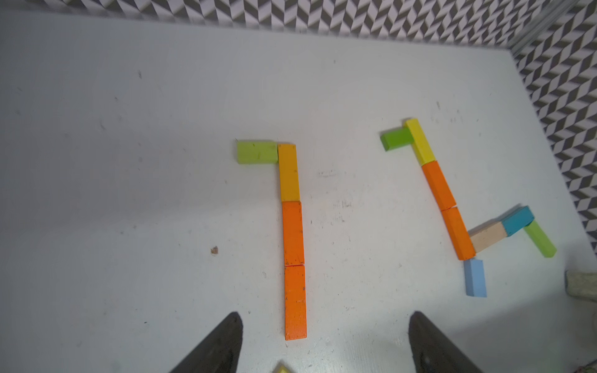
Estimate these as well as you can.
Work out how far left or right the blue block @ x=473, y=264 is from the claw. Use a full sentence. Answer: Measured sideways from the fingers, the position of the blue block @ x=473, y=264 is 277 mm to the right.
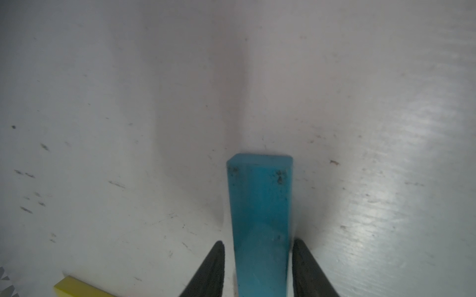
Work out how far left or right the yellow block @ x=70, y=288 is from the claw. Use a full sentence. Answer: Measured sideways from the fingers, the position of the yellow block @ x=70, y=288 is 189 mm to the left.
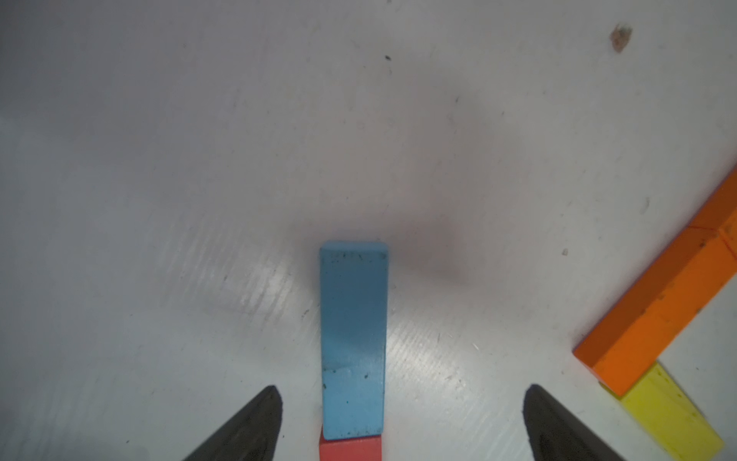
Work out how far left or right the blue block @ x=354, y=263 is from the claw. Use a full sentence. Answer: Measured sideways from the fingers, the position of the blue block @ x=354, y=263 is 14 mm to the left.
